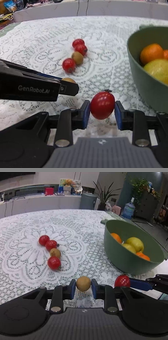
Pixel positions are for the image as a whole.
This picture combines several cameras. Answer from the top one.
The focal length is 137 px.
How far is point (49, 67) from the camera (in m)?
0.298
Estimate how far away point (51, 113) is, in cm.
20.2
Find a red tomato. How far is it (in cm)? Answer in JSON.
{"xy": [102, 105], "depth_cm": 13.4}
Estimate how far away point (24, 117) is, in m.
0.194
